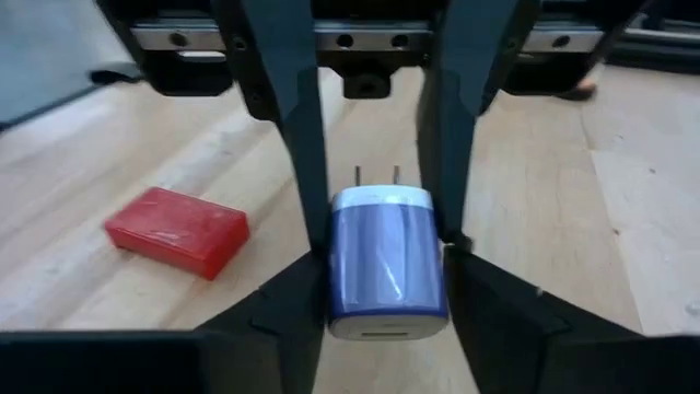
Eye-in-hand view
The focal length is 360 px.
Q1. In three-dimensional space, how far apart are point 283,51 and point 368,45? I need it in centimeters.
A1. I get 3.9 cm.

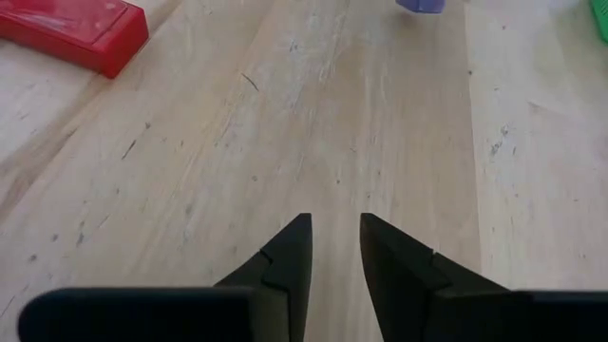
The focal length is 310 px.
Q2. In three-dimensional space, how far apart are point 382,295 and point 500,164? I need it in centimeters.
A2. I get 13.8 cm.

